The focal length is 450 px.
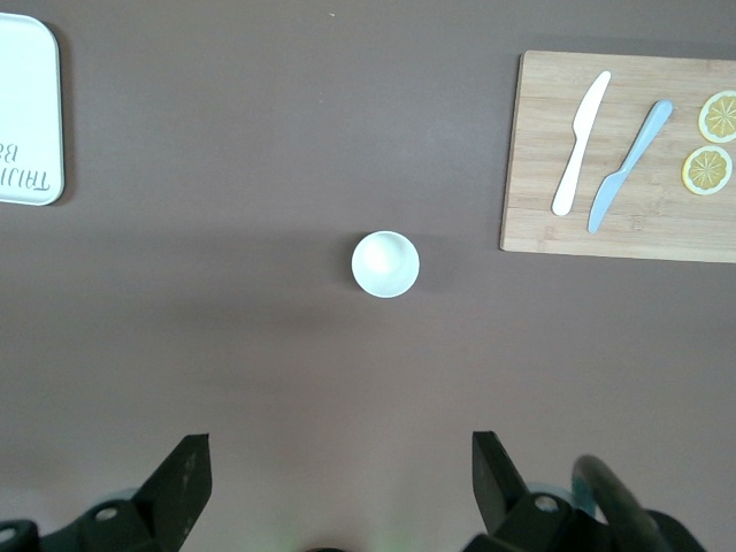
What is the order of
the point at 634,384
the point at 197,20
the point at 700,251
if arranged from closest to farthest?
the point at 197,20
the point at 700,251
the point at 634,384

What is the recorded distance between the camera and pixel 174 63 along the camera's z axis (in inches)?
21.04

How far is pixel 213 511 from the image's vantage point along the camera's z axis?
2.170ft

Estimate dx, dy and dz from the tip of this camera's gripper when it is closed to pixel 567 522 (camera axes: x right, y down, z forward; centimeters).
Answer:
(5.5, -0.5, -6.5)

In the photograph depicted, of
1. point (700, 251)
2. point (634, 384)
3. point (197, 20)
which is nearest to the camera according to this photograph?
point (197, 20)

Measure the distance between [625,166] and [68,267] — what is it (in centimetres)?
72.7

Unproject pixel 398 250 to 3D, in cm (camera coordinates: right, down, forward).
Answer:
(3.3, -3.3, 52.6)

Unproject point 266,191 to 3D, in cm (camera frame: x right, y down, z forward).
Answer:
(-13.3, -11.0, 56.5)

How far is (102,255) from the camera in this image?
0.583m

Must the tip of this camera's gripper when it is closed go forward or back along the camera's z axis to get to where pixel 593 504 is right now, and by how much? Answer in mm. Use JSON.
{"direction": "back", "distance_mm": 22}

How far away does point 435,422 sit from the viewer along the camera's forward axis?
2.062 feet

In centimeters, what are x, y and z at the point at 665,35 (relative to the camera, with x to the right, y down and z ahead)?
(34.9, -28.8, 52.3)

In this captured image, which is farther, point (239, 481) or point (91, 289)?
point (239, 481)

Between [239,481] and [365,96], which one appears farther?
[239,481]

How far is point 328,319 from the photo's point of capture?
59.9 cm

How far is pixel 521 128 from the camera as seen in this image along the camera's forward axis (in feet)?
1.754

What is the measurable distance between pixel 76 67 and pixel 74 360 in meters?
0.383

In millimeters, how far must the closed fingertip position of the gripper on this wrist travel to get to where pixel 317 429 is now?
498

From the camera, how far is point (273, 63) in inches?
21.01

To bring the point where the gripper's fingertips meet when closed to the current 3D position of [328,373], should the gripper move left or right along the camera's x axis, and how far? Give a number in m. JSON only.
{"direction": "left", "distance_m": 0.047}

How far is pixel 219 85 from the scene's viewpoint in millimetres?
539

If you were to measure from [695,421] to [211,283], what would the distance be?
0.700 meters

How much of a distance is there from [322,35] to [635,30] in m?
0.371

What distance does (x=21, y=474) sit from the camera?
25.62 inches

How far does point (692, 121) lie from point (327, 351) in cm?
54.1

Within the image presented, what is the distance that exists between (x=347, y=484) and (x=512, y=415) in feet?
0.849
